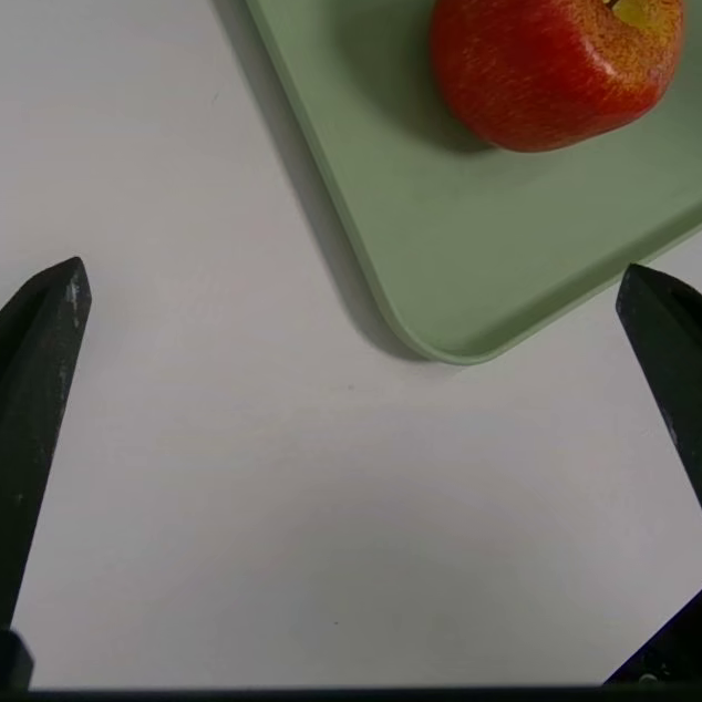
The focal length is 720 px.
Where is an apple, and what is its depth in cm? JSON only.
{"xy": [560, 11], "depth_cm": 20.4}
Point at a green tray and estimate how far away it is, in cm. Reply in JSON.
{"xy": [496, 233], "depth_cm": 27.1}
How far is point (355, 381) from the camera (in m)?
0.245
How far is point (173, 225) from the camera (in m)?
0.224
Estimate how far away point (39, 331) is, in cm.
10.0
